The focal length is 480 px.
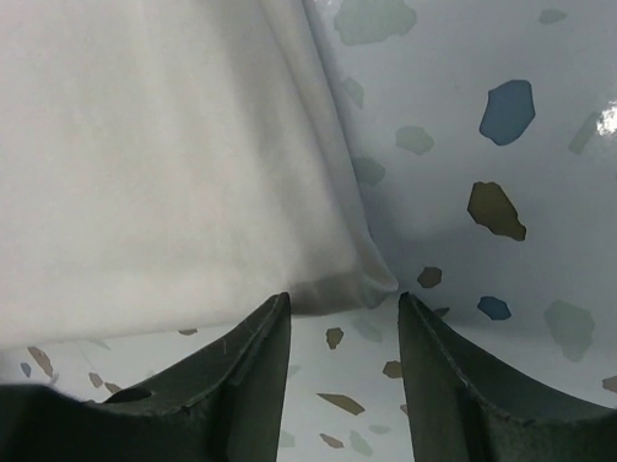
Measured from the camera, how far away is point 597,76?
102 millimetres

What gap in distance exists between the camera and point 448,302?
14.2cm

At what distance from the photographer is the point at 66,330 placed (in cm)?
19.8

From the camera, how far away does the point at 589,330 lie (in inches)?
5.03

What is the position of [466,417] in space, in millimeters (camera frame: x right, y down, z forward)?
(21, 25, 63)

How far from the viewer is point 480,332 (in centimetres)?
14.2

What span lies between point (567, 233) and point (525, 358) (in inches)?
1.71

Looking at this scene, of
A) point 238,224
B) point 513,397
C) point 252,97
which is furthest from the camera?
point 238,224

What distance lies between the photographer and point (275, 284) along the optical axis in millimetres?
149

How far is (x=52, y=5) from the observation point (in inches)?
5.67

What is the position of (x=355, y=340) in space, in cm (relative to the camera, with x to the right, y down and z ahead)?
(1.6, 3.7, 16.4)

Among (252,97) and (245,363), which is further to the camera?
(252,97)

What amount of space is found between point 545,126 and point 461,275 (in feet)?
0.15

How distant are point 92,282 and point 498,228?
0.14 m

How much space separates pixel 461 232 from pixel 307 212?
0.04 meters

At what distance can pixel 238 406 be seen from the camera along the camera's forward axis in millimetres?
78

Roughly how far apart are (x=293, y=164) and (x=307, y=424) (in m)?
0.12

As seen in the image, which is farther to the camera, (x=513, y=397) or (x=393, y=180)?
(x=393, y=180)

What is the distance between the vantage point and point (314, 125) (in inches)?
4.99

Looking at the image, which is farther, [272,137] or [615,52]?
[272,137]

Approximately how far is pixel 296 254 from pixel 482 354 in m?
0.06

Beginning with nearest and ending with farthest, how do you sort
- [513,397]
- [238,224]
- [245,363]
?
1. [513,397]
2. [245,363]
3. [238,224]

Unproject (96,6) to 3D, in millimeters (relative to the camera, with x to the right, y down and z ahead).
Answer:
(-57, -61, 137)
